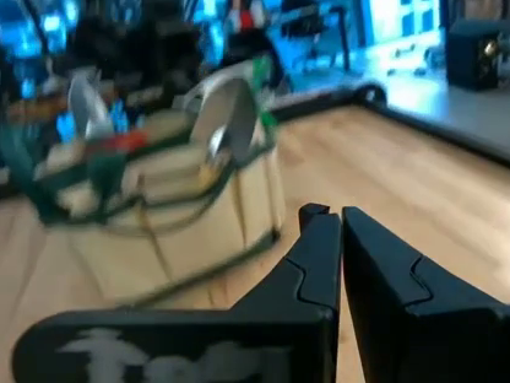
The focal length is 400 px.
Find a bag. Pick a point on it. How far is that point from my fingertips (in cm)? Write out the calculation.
Where the fingertips would meet: pixel (347, 226), depth ≈ 10.9 cm
Bag: pixel (159, 194), depth ≈ 31.8 cm
Ahead = object depth − fingertip depth = 31.8 − 10.9 = 20.9 cm
Right of the fingertips ≈ -12.9 cm
Down from the fingertips ≈ 1.0 cm
Straight-line distance = √(ahead² + right² + down²) = √(20.9² + (-12.9)² + 1.0²) = 24.6 cm
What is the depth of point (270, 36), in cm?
452.2
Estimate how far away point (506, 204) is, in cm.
40.7
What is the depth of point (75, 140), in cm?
35.6
